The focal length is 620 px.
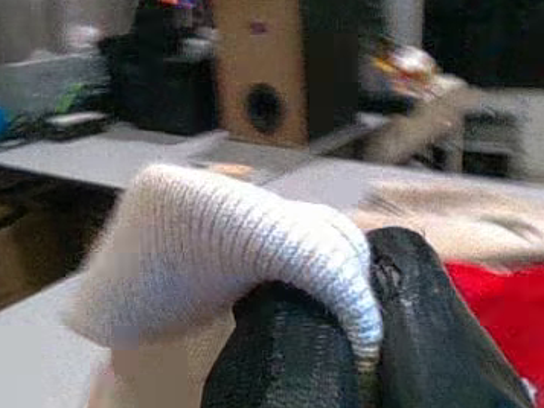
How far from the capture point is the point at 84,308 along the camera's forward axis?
0.311ft

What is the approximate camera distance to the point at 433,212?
2.738 feet

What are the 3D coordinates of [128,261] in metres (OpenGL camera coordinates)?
(-0.019, -0.008, -0.083)

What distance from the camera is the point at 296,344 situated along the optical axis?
63mm

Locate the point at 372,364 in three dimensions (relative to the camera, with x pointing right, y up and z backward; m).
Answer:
(0.011, -0.018, -0.066)

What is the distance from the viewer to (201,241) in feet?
0.243

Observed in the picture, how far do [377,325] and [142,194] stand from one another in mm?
36

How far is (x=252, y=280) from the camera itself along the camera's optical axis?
0.238 ft

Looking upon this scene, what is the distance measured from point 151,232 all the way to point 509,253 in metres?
0.697

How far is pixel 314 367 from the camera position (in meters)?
0.061

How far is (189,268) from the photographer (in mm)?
77

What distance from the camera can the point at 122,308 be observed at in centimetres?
8.7

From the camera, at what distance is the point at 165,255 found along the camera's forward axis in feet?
0.256

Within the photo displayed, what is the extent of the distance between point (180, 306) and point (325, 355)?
26 mm

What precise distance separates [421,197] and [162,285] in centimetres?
79.4

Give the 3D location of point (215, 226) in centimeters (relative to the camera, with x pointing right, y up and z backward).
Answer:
(-0.7, -0.3, -7.2)
